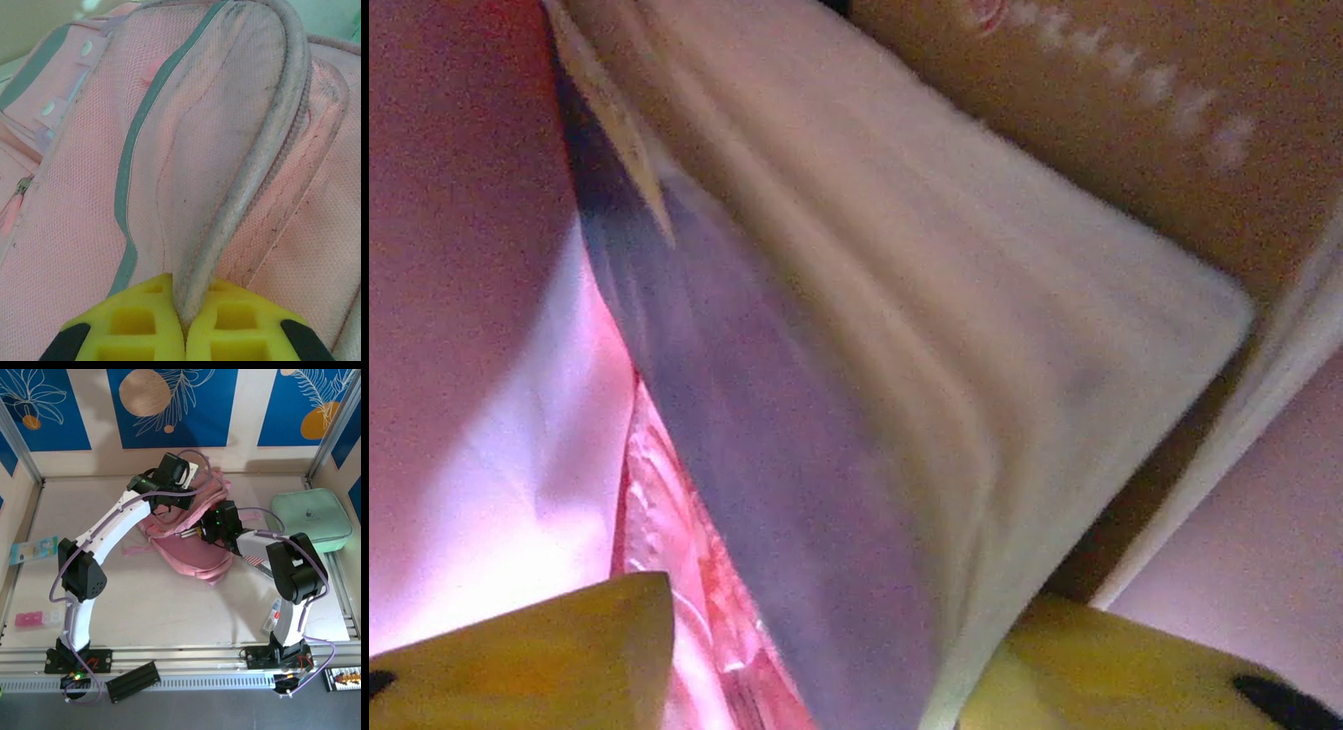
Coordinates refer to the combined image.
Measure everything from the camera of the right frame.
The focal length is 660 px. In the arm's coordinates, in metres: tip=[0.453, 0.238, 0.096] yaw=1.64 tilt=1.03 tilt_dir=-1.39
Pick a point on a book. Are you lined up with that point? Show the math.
Book: at (940, 304)
Where the gripper would land, going straight down: (816, 603)
Offset right in the image ≈ 0.008 m
Offset up in the image ≈ 0.049 m
Image right, in the arm's axes = (cos(yaw), sin(yaw)) = (cos(1.64), sin(1.64)) = (-0.069, 0.998)
Image up, in the arm's axes = (-sin(yaw), cos(yaw)) = (-0.998, -0.069)
Move = offset right × image right + offset up × image up = 0.008 × (-0.069, 0.998) + 0.049 × (-0.998, -0.069) = (-0.049, 0.005) m
Target = tip + move = (0.453, 0.238) + (-0.049, 0.005) = (0.404, 0.243) m
Length of the move = √((-0.049)² + 0.005²) = 0.049 m
Lined up (within 0.02 m)? 0.049 ≥ 0.02, so no
